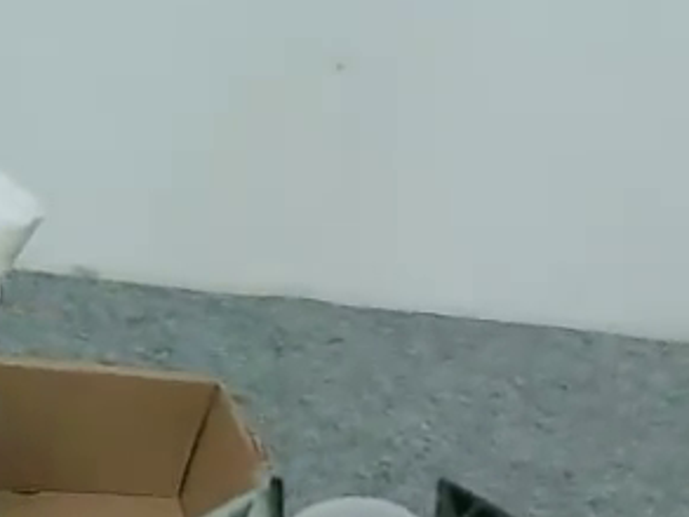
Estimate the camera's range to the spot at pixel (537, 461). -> 56.1 centimeters
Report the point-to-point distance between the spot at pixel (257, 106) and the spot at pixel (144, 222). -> 9.0 centimeters
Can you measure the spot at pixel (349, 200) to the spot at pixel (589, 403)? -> 19.0 centimeters
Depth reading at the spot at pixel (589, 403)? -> 63.3 centimeters
